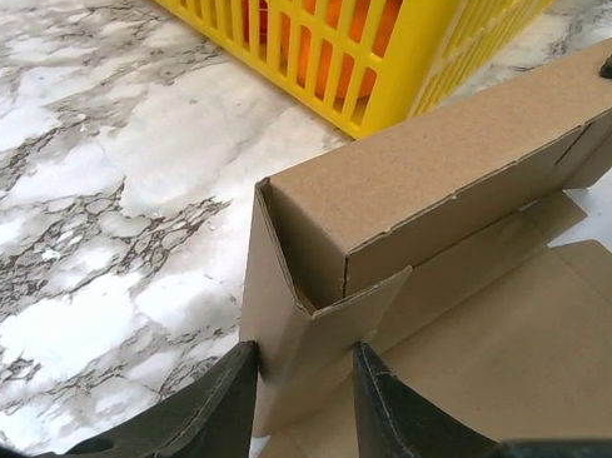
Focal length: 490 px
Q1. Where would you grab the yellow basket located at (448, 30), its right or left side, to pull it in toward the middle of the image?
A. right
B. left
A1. B

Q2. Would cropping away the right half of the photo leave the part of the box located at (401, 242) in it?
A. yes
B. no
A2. B

